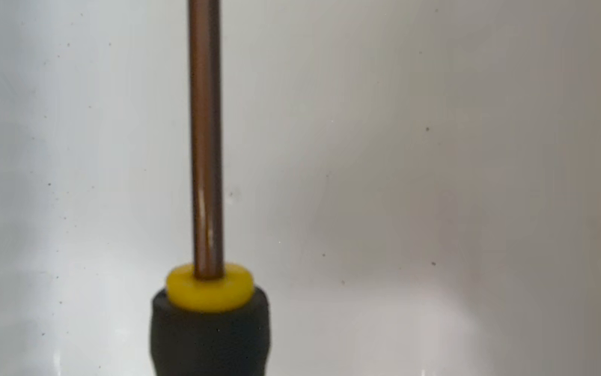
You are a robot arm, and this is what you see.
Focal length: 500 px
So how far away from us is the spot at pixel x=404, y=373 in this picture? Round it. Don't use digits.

Seventeen centimetres

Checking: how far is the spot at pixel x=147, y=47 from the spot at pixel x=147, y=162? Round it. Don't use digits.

Four centimetres

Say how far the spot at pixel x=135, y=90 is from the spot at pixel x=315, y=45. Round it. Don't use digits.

Six centimetres

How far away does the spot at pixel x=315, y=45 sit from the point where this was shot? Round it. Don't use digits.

Sixteen centimetres

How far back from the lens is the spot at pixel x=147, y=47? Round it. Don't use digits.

Sixteen centimetres

